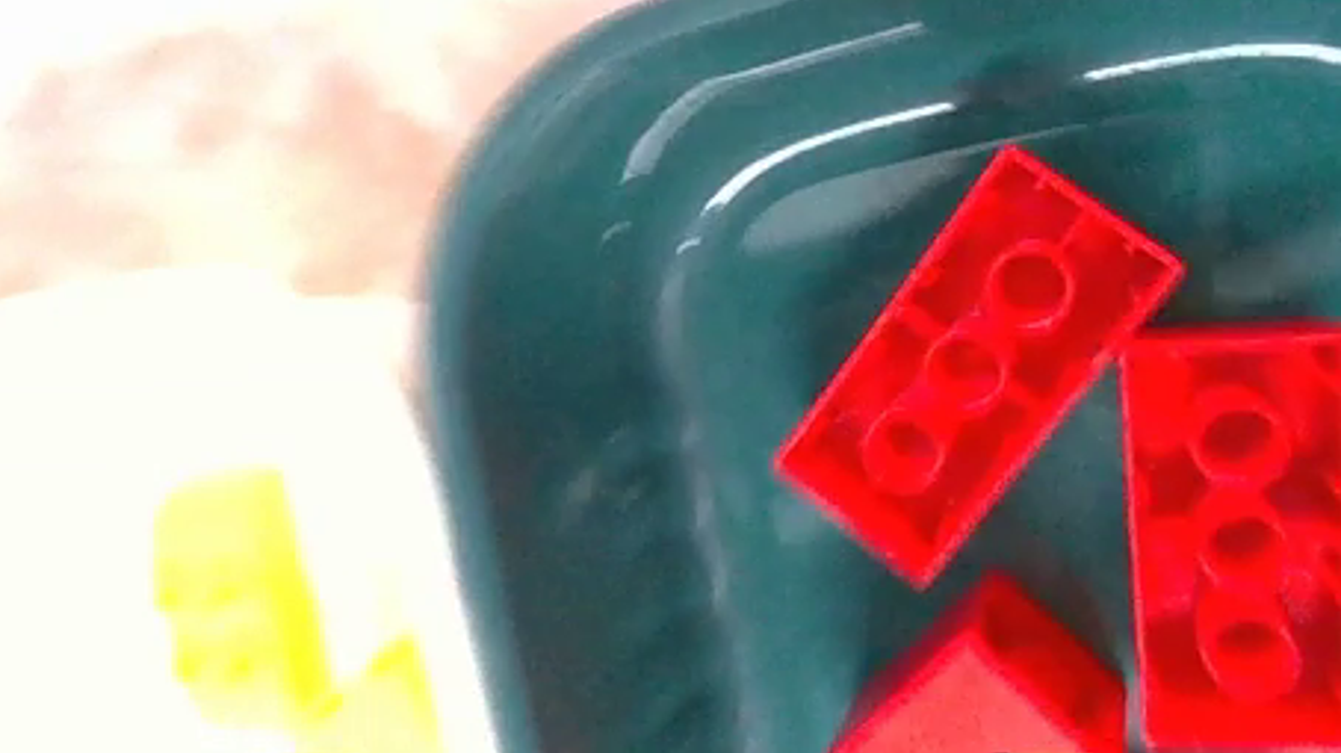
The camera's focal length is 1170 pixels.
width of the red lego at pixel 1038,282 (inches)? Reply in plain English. 1.2 inches wide.
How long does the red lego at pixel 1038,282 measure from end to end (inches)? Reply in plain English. Estimated 2.5 inches.
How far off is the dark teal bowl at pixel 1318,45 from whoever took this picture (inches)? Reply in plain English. Approximately 6.8 inches.
